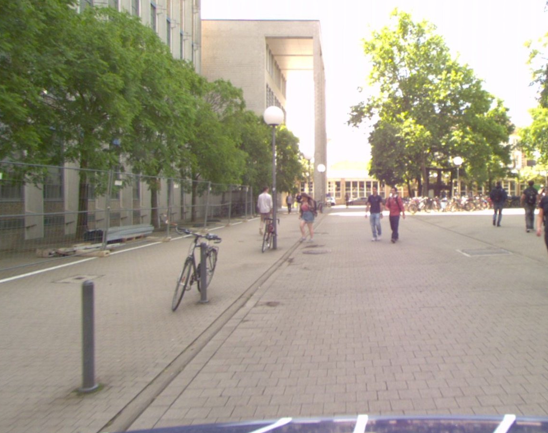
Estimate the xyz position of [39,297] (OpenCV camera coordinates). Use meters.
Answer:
(-3.45, 1.24, 7.71)

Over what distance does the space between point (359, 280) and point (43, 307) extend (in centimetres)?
502

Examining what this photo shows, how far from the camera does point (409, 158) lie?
146 ft

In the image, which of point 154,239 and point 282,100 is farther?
point 282,100

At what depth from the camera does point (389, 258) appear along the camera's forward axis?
10725 mm

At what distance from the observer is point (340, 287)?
782cm

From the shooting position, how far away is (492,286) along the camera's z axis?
6945 mm

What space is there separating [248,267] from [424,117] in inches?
1276

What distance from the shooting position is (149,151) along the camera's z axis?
48.2ft

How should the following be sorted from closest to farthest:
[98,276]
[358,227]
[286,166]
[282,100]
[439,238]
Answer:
[98,276], [439,238], [358,227], [286,166], [282,100]

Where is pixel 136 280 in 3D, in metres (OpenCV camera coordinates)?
(-2.44, 1.19, 9.04)

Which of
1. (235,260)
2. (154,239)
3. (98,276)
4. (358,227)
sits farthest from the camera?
(358,227)

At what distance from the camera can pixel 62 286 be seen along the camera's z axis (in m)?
8.63

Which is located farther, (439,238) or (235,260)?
(439,238)

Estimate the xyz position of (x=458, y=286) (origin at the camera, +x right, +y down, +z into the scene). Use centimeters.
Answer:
(329, 125, 717)

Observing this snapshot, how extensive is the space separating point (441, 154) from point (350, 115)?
12976mm

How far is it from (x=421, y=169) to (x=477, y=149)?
5530 millimetres

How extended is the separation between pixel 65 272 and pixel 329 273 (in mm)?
5315

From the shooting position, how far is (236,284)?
8.40 m

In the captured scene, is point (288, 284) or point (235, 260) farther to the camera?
point (235, 260)

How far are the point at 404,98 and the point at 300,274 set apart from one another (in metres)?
36.9

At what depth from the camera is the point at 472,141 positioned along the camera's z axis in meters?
33.7

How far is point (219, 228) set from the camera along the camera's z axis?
2062 centimetres
